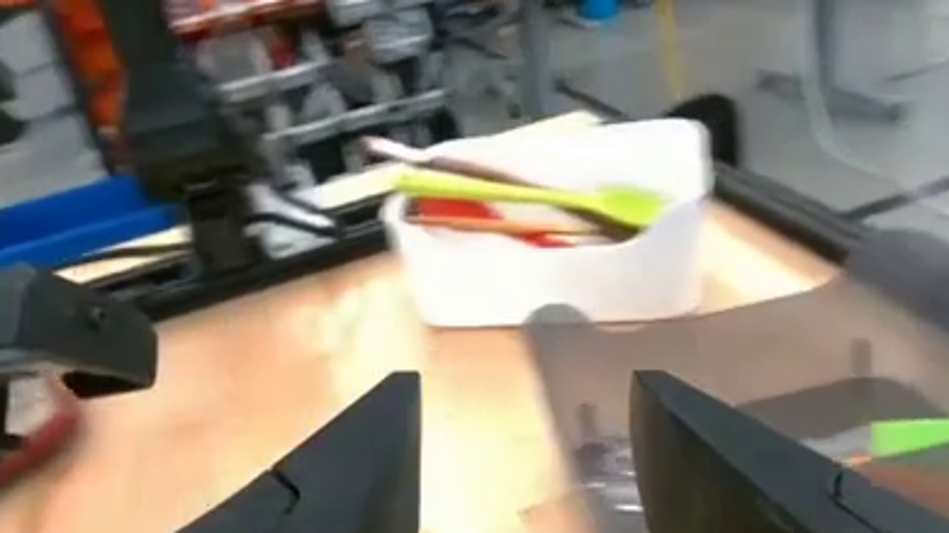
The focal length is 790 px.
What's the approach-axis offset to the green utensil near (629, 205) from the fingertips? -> about 41 cm
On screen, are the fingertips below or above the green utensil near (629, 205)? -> below
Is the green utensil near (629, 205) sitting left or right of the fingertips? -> right
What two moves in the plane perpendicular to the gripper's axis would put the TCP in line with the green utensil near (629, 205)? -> right: 11 cm, down: 9 cm
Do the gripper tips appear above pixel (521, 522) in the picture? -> yes
